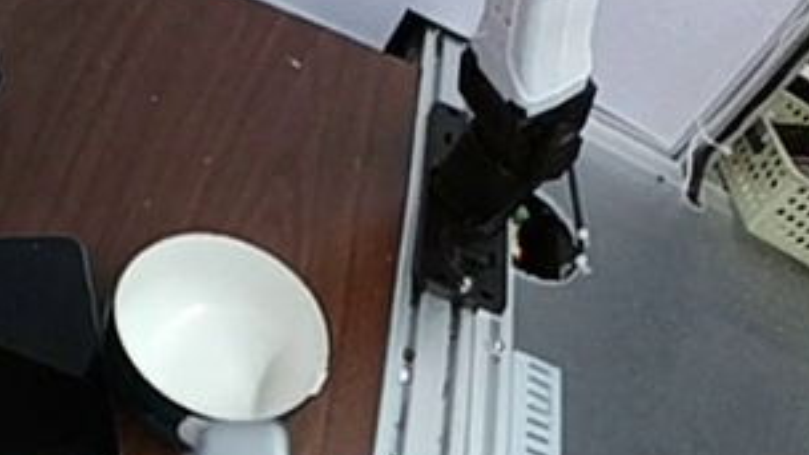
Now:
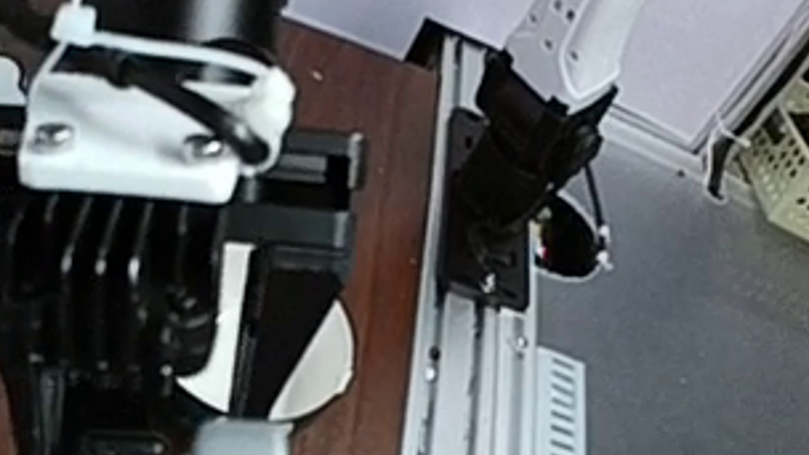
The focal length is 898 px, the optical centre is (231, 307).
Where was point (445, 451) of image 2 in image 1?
out of view
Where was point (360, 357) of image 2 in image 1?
[334, 357]
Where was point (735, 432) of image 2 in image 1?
[710, 444]
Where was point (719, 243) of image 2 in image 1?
[698, 251]
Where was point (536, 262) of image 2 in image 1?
[513, 263]
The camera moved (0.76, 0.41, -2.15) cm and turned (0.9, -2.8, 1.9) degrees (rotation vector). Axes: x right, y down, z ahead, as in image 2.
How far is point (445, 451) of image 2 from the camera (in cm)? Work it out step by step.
Match in image 1: out of view, so can't triangulate
Depth ≈ 52.7 cm
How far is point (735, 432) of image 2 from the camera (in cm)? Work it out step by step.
Match in image 1: (710, 444)
Lens distortion: too large to triangulate
Depth ≈ 59.9 cm
